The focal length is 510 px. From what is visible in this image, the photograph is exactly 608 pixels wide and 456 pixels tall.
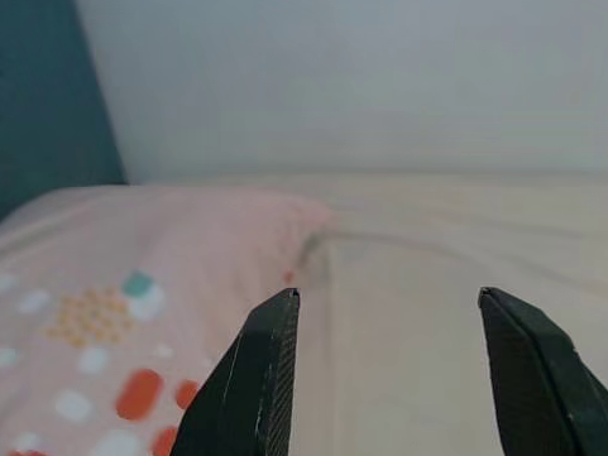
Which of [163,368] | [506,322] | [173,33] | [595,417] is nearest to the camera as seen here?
[595,417]

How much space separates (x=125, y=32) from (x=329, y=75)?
336 mm

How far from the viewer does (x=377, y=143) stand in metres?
0.888

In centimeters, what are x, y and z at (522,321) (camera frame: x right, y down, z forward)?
(3.9, 1.7, 8.8)

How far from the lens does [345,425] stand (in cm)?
45.0

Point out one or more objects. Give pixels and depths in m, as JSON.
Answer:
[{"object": "pillow", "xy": [73, 360], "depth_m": 0.359}]

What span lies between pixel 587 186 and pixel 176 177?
71.8 centimetres

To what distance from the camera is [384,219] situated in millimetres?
768

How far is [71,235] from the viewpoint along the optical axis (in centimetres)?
48.5

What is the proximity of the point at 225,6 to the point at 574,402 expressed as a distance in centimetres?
84.9

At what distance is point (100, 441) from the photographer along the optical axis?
0.316 meters

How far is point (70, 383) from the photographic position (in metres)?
0.344

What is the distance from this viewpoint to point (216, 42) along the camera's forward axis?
84.1cm

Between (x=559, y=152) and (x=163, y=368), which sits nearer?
(x=163, y=368)

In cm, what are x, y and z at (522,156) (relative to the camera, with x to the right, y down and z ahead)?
(38.2, -12.6, 87.0)

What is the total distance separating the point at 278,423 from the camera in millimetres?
80

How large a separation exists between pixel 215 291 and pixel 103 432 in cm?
15.6

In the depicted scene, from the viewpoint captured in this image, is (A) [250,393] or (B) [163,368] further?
(B) [163,368]
